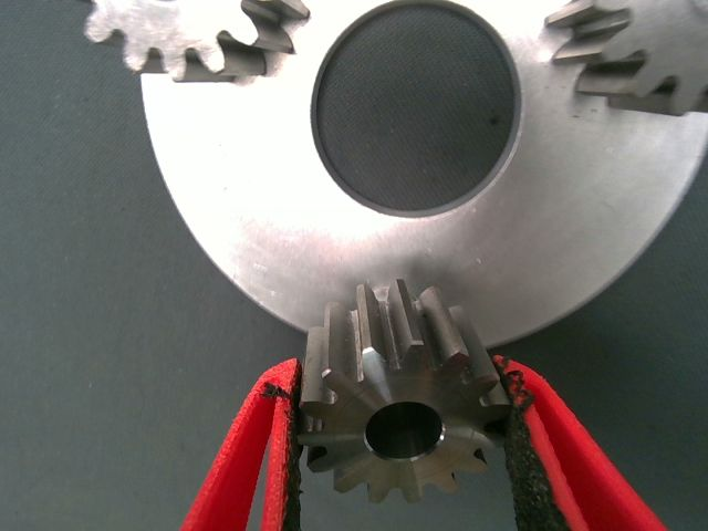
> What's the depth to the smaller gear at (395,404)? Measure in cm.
8.8 cm
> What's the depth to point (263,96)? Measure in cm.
10.8 cm
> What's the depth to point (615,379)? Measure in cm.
14.0 cm
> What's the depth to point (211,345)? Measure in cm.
14.8 cm
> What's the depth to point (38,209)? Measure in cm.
13.5 cm
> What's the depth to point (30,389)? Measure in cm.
16.4 cm
